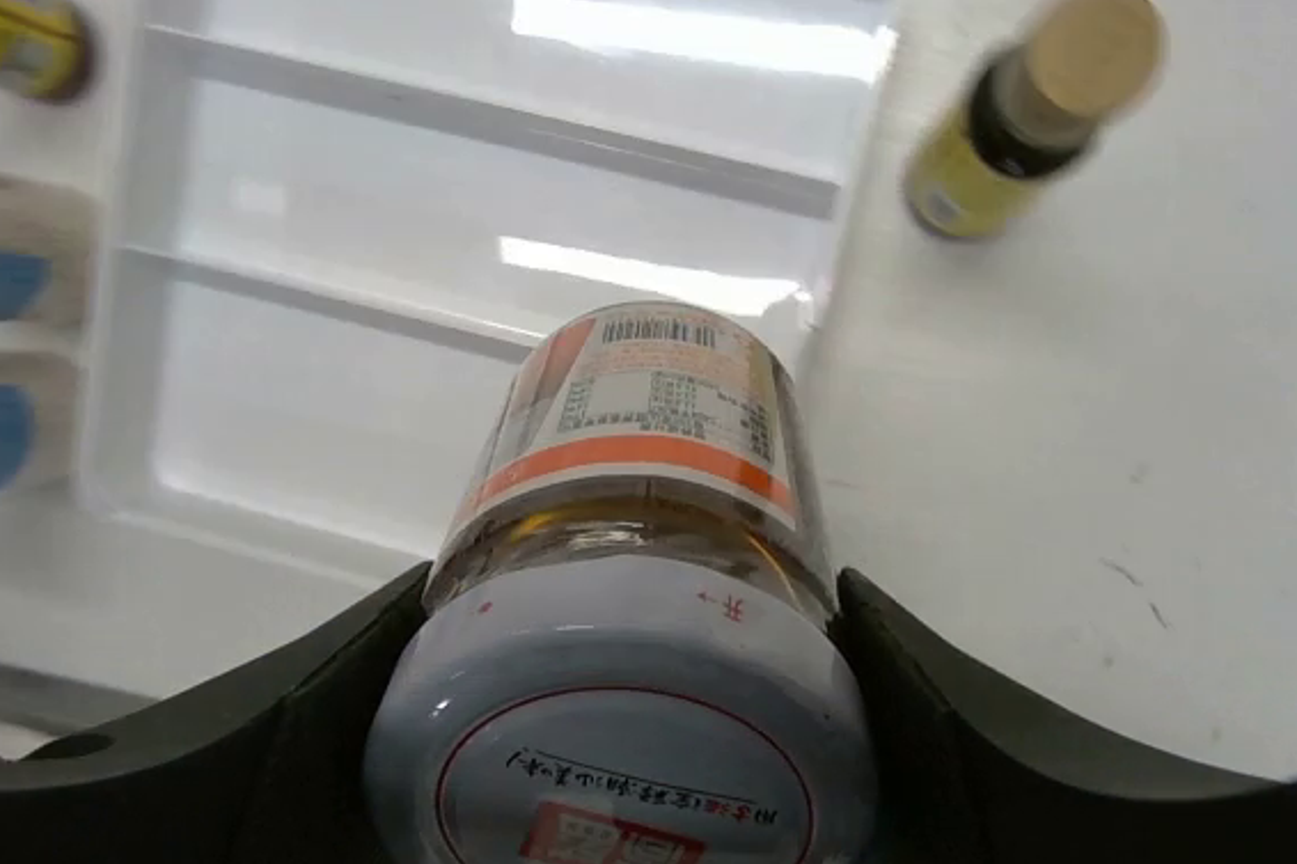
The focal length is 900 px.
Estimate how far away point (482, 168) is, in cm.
35.0
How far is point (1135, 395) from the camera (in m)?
0.338
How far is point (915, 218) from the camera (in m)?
0.339
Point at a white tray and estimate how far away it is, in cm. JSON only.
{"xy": [413, 147], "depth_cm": 35.2}
